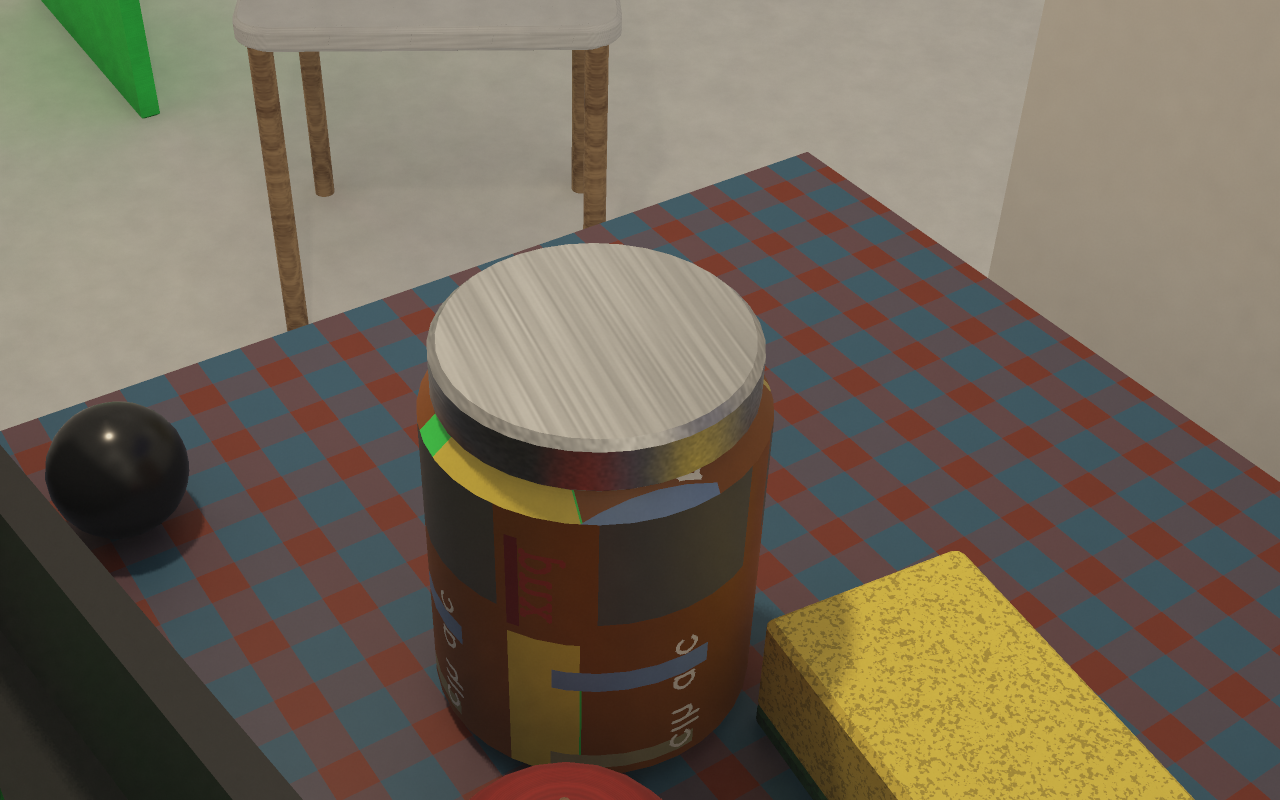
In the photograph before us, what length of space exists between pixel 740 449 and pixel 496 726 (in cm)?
10.0

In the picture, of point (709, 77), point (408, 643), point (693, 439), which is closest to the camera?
point (693, 439)

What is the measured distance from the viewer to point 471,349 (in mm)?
356

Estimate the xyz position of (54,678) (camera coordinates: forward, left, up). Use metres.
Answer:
(0.400, 0.148, -0.071)

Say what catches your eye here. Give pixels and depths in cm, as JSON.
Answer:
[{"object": "ball", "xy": [117, 470], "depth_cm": 44.0}]

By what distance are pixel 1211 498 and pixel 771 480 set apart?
0.451 feet

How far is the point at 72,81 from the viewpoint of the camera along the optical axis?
8.463ft

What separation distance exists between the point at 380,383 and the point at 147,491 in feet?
0.33

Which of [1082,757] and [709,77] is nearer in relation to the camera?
[1082,757]

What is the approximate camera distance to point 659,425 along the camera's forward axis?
1.107ft

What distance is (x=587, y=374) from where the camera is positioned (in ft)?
1.15

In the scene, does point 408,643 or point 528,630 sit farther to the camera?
point 408,643

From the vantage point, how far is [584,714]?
383 mm

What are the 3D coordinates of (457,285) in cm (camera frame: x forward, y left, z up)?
(56.9, 6.6, 4.1)

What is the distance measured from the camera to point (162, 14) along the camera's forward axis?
109.18 inches

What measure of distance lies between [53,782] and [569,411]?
0.558 feet

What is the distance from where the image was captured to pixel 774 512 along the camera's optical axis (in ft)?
1.58

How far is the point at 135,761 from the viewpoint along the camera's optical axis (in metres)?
0.36
